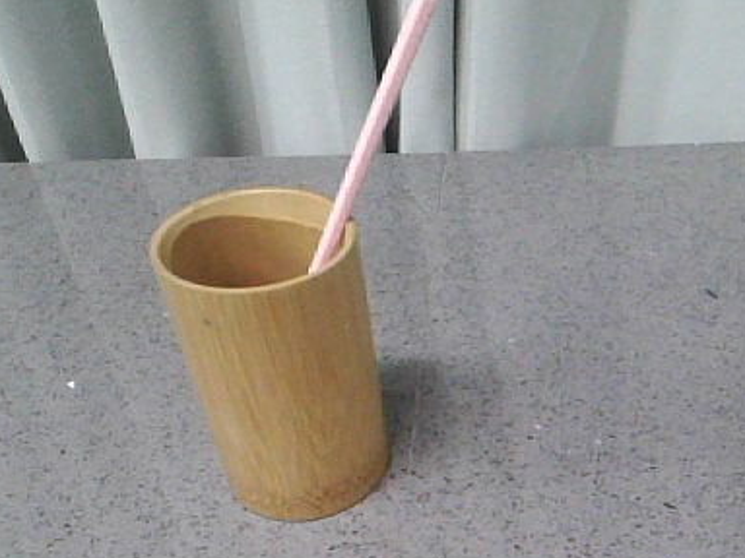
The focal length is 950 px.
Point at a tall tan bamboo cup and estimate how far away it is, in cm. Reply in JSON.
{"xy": [276, 338], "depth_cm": 36.6}
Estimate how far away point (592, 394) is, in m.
0.501
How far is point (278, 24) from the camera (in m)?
0.661
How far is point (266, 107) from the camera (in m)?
0.716
